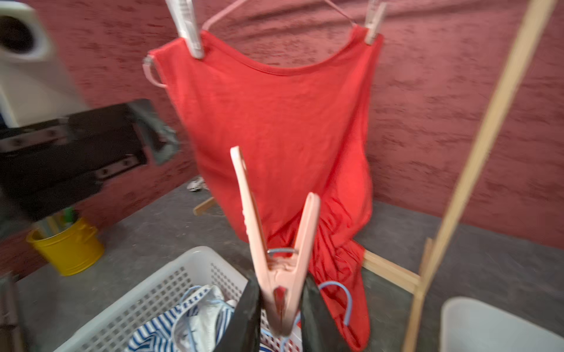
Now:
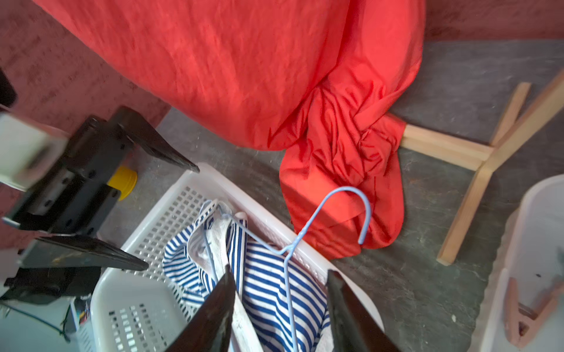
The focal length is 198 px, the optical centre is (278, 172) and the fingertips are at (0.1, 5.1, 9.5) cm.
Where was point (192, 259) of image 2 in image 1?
[176, 346]
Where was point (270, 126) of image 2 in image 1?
[271, 229]
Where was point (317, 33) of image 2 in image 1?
[314, 179]
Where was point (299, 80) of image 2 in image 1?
[297, 203]
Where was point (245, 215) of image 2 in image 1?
[236, 303]
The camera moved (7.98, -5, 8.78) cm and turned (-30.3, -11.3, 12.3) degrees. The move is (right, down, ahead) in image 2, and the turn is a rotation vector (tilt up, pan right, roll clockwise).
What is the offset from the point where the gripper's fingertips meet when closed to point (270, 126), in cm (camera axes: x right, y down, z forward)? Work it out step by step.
In image 1: (271, 229)
Lens distortion: small
Without the rotation = (271, 229) rotated by (30.3, 11.3, -12.3) degrees = (312, 118)
Parallax in x = 312 − 270 = 42 px
Pixels from centre = 312 − 278 = 34 px
Depth = (focal length × move right − pixels from centre × move ahead) / parallax = (198 × 7.98 − 34 × 8.78) / 42 = (1580.04 − 298.52) / 42 = 1281.52 / 42 = 30.5 cm
Right of the camera ≈ -1.2 cm
Down from the camera ≈ -6.6 cm
Offset = (right, down, depth) − fingertips = (-1.2, -6.6, 30.5) − (0.1, 5.1, 9.5) = (-1.3, -11.7, 21.0) cm
Between the fingers? no
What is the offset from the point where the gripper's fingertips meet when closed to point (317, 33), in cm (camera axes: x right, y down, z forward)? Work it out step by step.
In image 1: (314, 179)
Lens distortion: small
Without the rotation = (314, 179) rotated by (30.3, 11.3, -12.3) degrees = (354, 47)
Parallax in x = 354 − 317 = 37 px
Pixels from centre = 354 − 278 = 76 px
Depth = (focal length × move right − pixels from centre × move ahead) / parallax = (198 × 7.98 − 76 × 8.78) / 37 = (1580.04 − 667.28) / 37 = 912.76 / 37 = 24.7 cm
Right of the camera ≈ 4.8 cm
Down from the camera ≈ -16.2 cm
Offset = (right, down, depth) − fingertips = (4.8, -16.2, 24.7) − (0.1, 5.1, 9.5) = (4.7, -21.3, 15.2) cm
Between the fingers? no
